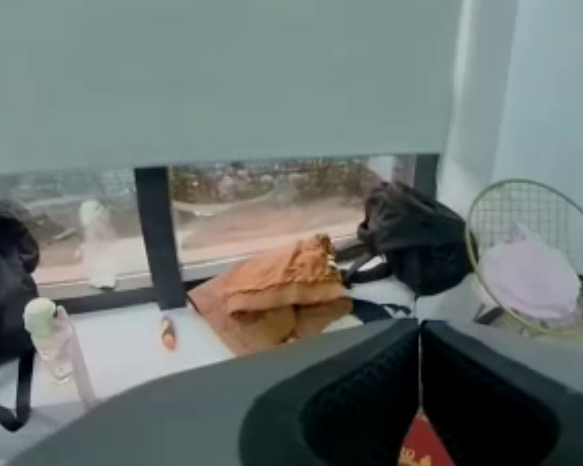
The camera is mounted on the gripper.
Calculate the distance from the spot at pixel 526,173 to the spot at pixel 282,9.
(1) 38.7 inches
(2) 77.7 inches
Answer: (1) 38.7 inches
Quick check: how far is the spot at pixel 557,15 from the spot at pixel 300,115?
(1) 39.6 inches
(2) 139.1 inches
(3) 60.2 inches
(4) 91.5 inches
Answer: (1) 39.6 inches
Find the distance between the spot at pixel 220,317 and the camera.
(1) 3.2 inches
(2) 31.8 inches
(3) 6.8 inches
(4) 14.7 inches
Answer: (2) 31.8 inches
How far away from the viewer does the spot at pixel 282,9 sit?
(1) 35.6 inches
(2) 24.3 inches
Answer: (2) 24.3 inches
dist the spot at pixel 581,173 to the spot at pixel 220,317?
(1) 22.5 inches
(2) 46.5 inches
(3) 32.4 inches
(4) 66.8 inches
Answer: (4) 66.8 inches
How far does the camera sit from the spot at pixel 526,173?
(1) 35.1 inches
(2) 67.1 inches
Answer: (1) 35.1 inches
